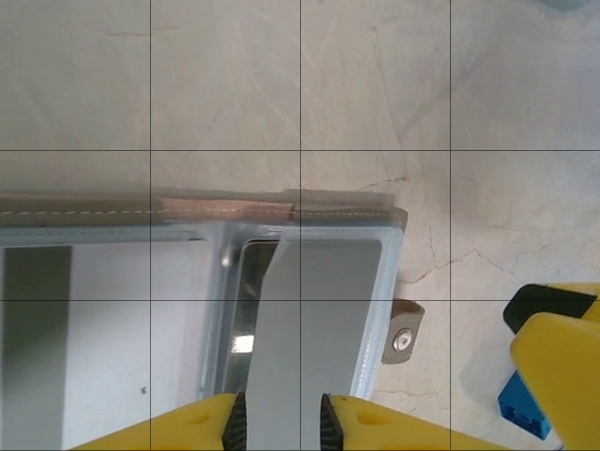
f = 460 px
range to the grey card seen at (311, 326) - 14.8 cm
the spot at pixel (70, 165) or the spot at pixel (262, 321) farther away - The spot at pixel (262, 321)
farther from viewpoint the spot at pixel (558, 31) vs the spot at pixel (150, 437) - The spot at pixel (558, 31)
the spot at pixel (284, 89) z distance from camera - 13.2 cm
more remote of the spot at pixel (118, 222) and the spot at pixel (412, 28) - The spot at pixel (412, 28)
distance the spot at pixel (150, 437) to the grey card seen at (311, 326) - 8.5 cm
